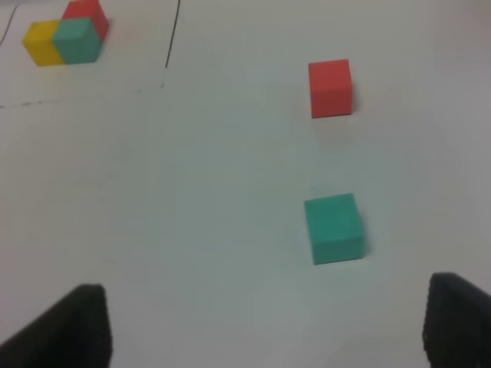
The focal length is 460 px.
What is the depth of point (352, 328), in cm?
35.0
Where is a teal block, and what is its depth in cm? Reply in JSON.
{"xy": [333, 228], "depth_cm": 36.5}
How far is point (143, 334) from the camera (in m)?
0.372
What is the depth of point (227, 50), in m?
0.580
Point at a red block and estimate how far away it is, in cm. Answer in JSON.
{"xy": [330, 87], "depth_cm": 45.2}
